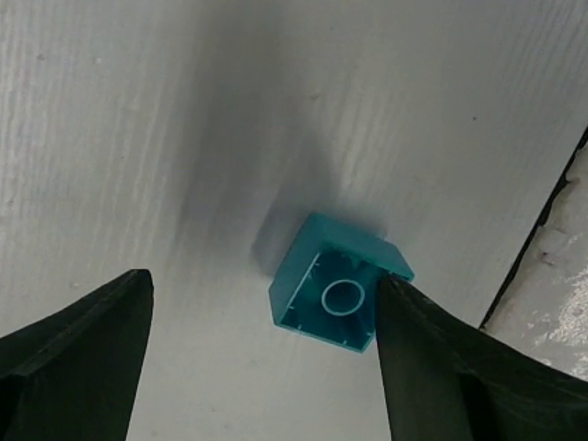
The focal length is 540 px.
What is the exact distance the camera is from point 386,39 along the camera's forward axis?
152 millimetres

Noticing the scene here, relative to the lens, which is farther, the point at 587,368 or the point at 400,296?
the point at 587,368

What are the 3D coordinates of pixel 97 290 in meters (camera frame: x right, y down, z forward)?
(-0.046, 0.016, 0.126)

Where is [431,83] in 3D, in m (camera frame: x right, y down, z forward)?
(0.040, -0.040, 0.160)

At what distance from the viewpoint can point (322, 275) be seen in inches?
6.26

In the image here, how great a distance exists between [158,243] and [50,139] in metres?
0.044

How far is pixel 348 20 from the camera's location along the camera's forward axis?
0.487 ft

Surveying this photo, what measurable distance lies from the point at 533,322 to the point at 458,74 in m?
0.103

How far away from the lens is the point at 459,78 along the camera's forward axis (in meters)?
0.161

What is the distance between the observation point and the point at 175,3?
140 millimetres

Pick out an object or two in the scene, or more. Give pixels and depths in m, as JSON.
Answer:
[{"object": "lone teal brick", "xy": [330, 291], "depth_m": 0.163}]

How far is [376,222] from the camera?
178 millimetres

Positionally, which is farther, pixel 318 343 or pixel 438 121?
pixel 318 343

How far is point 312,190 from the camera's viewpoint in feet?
0.556

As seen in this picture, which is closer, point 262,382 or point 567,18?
point 567,18

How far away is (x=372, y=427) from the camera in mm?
221

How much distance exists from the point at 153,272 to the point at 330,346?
70 mm

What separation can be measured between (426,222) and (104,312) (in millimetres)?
110
